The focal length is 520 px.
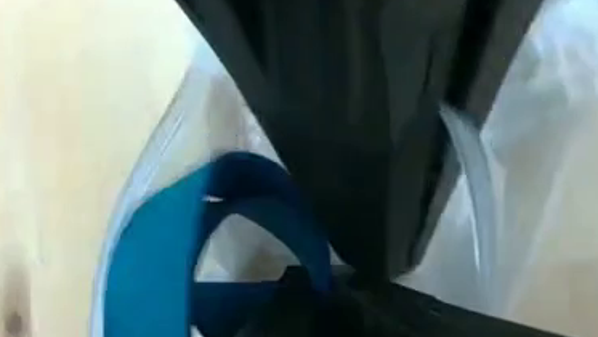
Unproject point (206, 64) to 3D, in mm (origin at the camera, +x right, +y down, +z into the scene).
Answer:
(-21, -23, 115)

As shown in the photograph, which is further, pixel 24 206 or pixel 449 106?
pixel 24 206

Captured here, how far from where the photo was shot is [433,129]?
0.211 feet

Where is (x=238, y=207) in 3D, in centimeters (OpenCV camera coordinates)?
(-1.3, 0.8, 11.0)

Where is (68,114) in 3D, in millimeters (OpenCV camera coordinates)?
(-52, -12, 113)

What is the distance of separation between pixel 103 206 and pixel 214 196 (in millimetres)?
25

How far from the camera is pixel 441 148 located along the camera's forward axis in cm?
6.8

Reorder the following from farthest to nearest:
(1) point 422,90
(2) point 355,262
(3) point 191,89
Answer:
(3) point 191,89 → (2) point 355,262 → (1) point 422,90

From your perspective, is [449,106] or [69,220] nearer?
[449,106]

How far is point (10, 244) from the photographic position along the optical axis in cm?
10.8

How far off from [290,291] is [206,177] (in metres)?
0.031

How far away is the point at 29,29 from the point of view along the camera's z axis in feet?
0.384

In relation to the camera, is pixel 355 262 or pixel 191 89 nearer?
pixel 355 262

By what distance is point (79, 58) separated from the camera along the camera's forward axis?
0.115 m

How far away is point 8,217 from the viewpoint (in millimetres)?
109

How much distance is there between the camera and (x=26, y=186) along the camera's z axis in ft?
0.361

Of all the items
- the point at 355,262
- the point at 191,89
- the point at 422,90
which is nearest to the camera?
the point at 422,90

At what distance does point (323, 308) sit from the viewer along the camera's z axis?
87mm

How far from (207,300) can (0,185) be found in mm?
53

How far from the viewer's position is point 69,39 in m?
0.116

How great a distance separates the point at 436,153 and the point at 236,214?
5.3 centimetres

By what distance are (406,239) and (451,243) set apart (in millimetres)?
27
